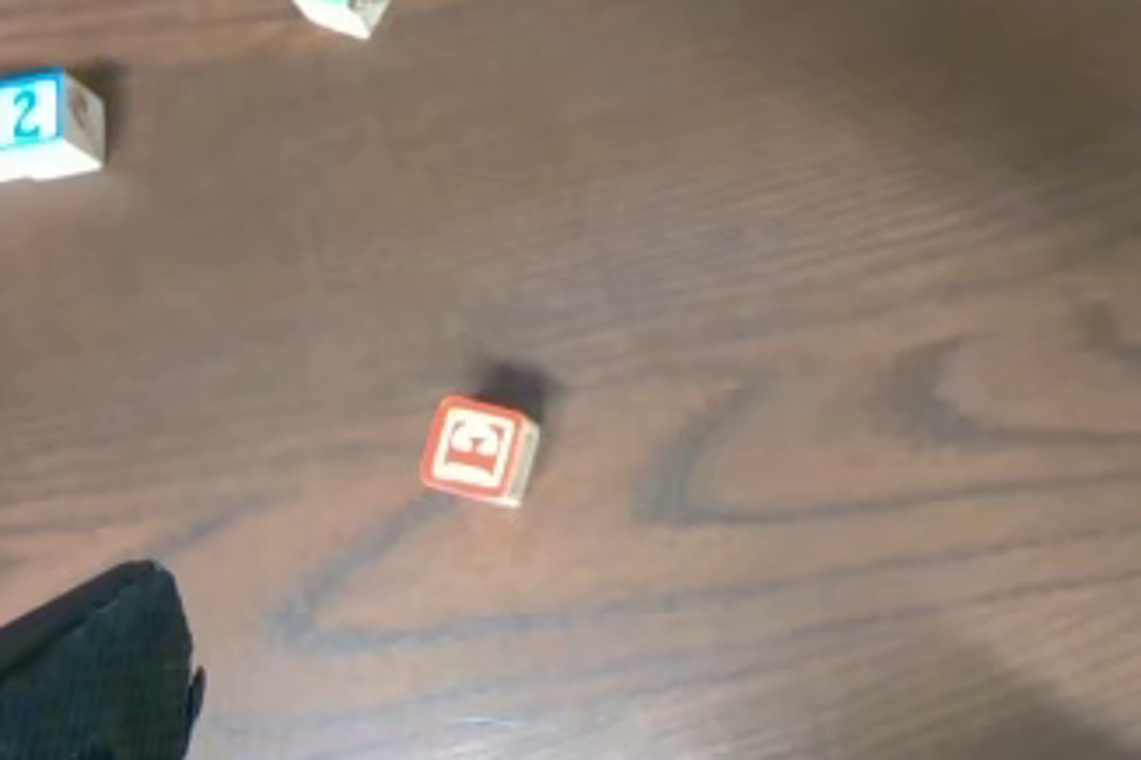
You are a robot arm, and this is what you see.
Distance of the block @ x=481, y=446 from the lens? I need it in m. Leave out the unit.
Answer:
0.388
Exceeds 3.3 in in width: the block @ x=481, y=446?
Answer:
No.
